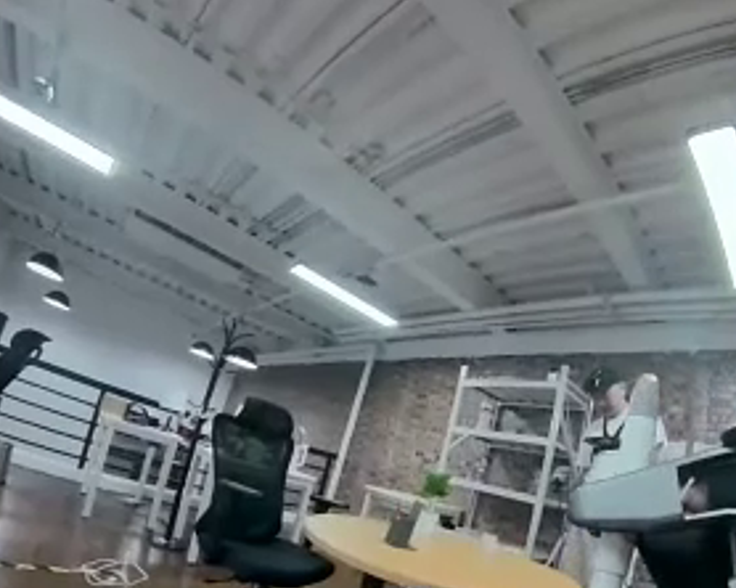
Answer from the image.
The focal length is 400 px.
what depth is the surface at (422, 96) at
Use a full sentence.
The z-distance from the camera to the surface at (422, 96) is 350.6 cm.

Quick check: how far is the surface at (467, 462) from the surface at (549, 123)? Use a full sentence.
The segment joining the surface at (467, 462) and the surface at (549, 123) has a length of 445.6 cm.

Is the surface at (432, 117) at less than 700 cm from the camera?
Yes

